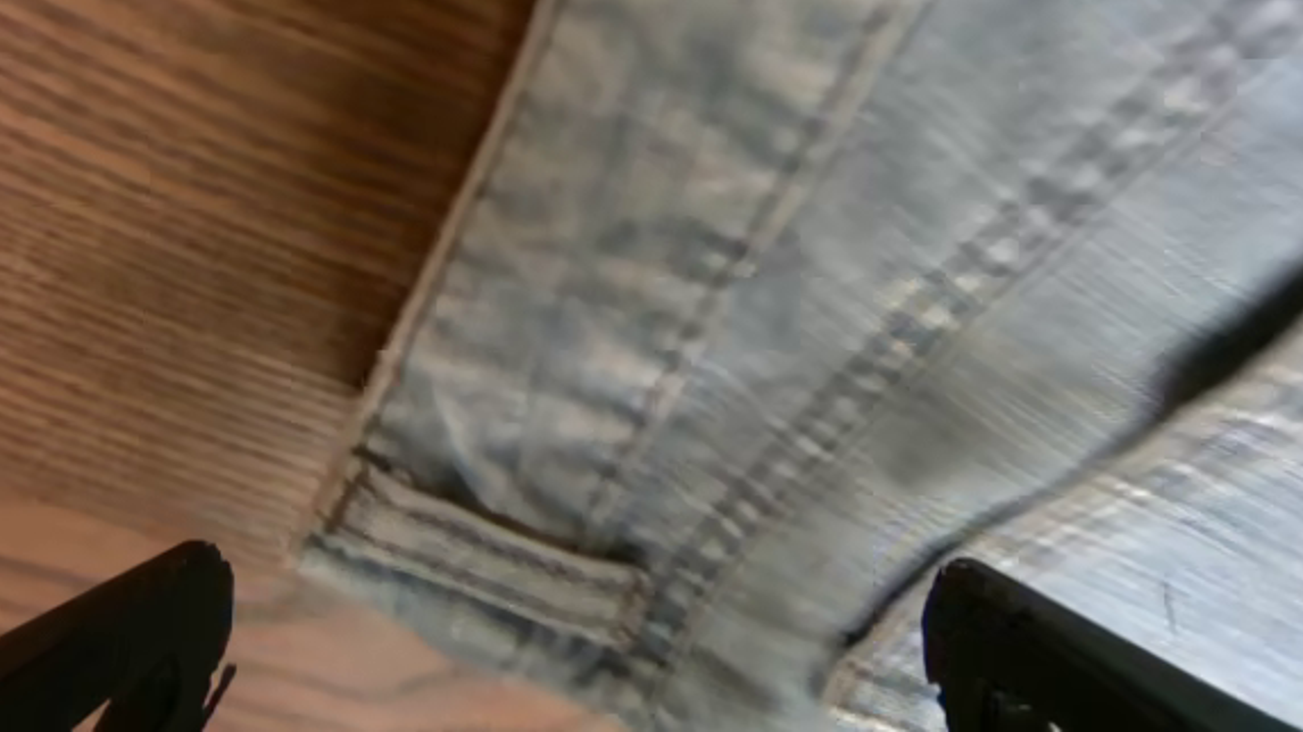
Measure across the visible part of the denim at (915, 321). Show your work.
Physical span ~ 12.2 cm
Edge pixels: (403, 321), (1231, 321)
Span in the image = 1231 - 403 = 828 px
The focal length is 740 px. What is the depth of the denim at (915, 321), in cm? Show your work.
Depth = focal length * physical span / span in the image = 740 * 12.2 / 828 = 10.9 cm
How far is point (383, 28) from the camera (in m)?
0.103
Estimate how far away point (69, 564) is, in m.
0.136
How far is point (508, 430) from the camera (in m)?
0.110
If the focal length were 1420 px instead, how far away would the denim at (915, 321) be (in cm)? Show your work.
Depth = focal length * physical span / span in the image = 1420 * 12.2 / 828 = 20.9 cm
